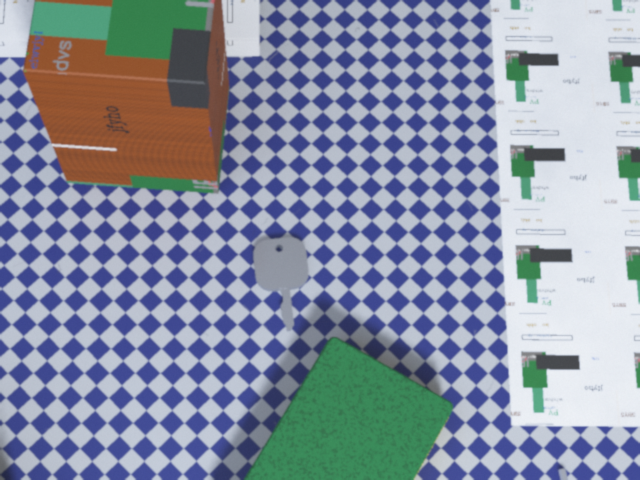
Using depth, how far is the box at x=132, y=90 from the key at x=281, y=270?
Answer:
Estimated: 0.138 meters.
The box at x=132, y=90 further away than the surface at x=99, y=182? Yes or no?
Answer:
No
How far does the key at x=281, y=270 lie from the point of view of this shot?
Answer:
That's 0.678 meters.
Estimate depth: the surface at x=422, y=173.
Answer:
I'd say 0.703 meters.
